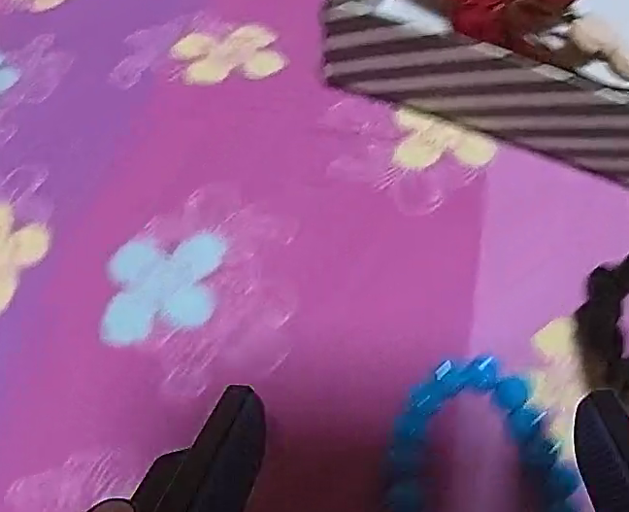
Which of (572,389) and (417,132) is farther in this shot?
(417,132)

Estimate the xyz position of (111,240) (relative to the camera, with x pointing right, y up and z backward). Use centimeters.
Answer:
(-6.4, 0.5, -18.0)

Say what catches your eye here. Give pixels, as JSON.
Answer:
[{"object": "blue bead bracelet", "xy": [474, 497]}]

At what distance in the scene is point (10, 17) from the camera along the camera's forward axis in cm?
24.5

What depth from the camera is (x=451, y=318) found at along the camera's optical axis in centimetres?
16.6

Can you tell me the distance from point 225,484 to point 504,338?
0.320 ft

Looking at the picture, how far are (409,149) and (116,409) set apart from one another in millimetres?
124

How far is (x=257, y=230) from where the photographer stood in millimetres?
181

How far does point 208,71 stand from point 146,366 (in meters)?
0.116

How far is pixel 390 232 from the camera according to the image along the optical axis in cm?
18.0

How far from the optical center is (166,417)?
15.2 cm

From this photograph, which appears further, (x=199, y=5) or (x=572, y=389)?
(x=199, y=5)

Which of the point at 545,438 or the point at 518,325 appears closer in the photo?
the point at 545,438

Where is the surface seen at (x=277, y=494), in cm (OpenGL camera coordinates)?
(-1.1, -5.9, -14.1)

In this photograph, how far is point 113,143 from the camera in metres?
0.201

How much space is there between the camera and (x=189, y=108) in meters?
0.209

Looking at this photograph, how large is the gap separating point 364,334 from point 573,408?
6.2cm

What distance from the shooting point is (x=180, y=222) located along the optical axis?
7.21 inches
